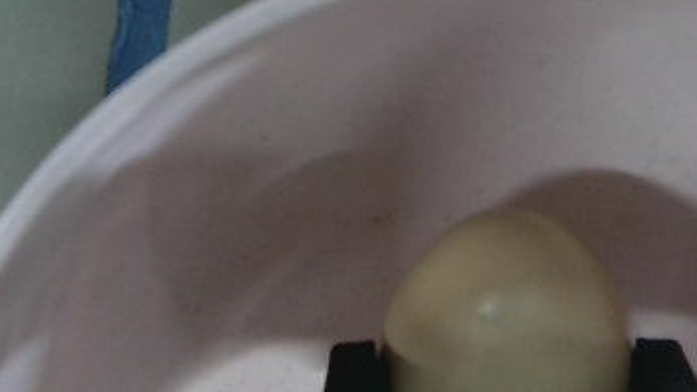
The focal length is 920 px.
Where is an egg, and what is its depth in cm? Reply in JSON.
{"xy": [508, 335], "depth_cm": 14.0}
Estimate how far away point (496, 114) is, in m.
0.160
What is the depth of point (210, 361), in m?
0.163
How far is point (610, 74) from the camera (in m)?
0.157
